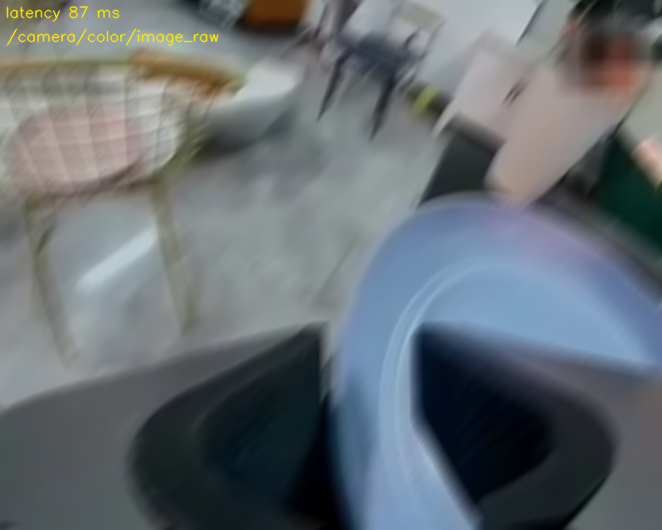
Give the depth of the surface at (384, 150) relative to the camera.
around 1.69 m

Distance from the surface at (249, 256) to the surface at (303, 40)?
around 2.21 m

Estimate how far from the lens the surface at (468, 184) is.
around 0.26 m

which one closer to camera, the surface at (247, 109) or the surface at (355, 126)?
the surface at (247, 109)

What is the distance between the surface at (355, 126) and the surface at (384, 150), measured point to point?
around 0.23 m

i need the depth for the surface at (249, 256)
around 1.07 m

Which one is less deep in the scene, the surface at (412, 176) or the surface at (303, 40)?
the surface at (412, 176)

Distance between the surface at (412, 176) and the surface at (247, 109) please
around 0.92 m

